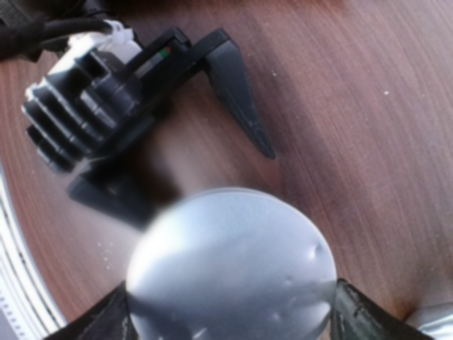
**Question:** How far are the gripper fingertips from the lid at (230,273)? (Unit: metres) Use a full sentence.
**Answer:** The lid at (230,273) is located 0.019 m from the end effector's fingertips.

